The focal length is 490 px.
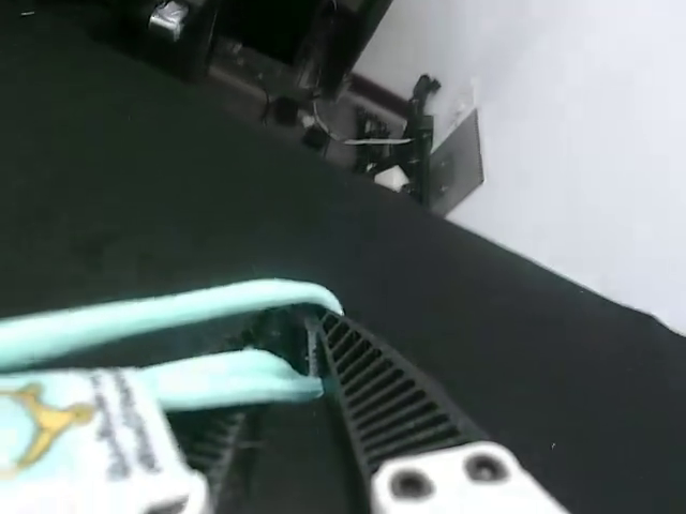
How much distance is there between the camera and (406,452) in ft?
0.287

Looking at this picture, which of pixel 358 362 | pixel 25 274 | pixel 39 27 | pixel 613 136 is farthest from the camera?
pixel 613 136

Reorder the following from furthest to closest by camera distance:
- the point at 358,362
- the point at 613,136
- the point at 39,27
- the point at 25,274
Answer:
the point at 613,136
the point at 39,27
the point at 25,274
the point at 358,362

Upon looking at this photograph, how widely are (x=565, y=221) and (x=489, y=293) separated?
0.546 meters

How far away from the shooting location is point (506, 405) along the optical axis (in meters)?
0.318

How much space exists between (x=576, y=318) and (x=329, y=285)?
0.215m

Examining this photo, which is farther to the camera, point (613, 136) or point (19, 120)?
point (613, 136)

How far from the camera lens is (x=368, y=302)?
1.025 feet

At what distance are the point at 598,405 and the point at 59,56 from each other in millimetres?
435

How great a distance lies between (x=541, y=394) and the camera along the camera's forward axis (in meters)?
0.334

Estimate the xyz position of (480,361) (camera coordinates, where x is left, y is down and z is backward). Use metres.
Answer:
(-0.097, 0.074, -0.327)

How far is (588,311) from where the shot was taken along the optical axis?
1.317 feet

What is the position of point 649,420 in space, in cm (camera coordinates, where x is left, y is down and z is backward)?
(-23.5, 12.7, -36.6)

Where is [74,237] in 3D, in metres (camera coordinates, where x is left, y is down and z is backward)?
(0.136, -0.007, -0.254)

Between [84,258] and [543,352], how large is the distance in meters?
0.308

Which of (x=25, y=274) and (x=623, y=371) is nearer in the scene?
(x=25, y=274)

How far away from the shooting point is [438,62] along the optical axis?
142.2 cm

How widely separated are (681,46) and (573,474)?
0.711 m

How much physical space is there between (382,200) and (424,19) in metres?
1.317

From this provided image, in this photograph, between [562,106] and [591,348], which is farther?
[562,106]

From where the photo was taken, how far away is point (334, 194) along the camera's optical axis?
34.8 cm

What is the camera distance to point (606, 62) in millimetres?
859

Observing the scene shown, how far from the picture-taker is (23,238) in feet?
0.798
